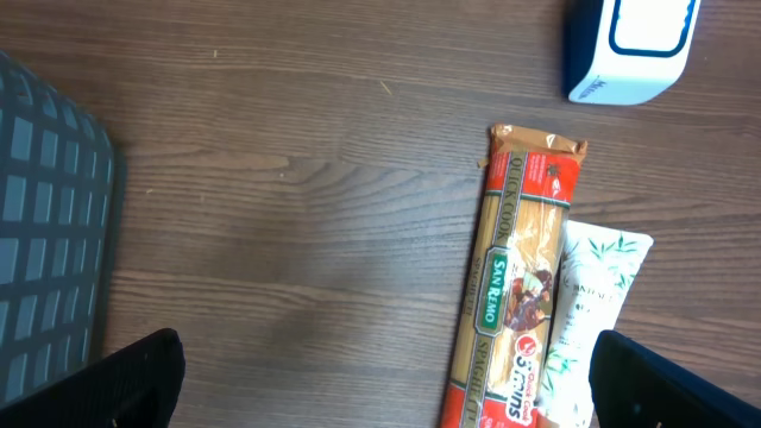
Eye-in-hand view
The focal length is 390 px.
TCP delta to the white barcode scanner seen at (627,42): 22 cm to the right; 6 cm up; 31 cm forward
the grey plastic basket seen at (60,167) horizontal side vs hand: left
the grey plastic basket seen at (60,167) depth from viewpoint: 27 cm
